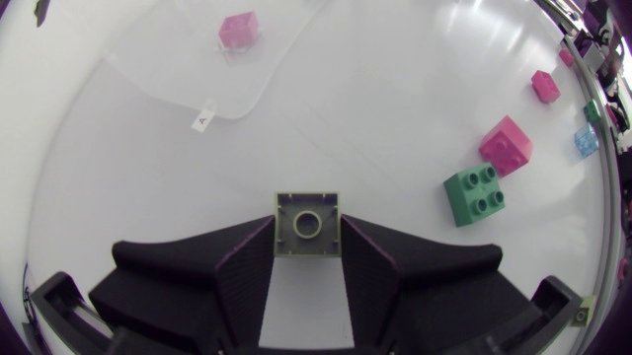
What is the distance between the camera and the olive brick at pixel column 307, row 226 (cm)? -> roughly 10.1 cm
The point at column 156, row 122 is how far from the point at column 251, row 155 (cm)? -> roughly 11.0 cm
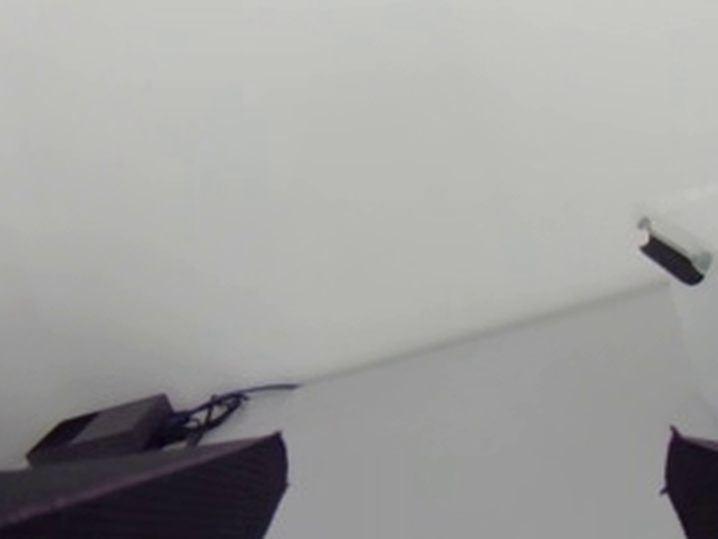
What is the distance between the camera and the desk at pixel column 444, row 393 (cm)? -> roughly 65.7 cm
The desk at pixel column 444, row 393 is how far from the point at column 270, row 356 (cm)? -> roughly 28.9 cm
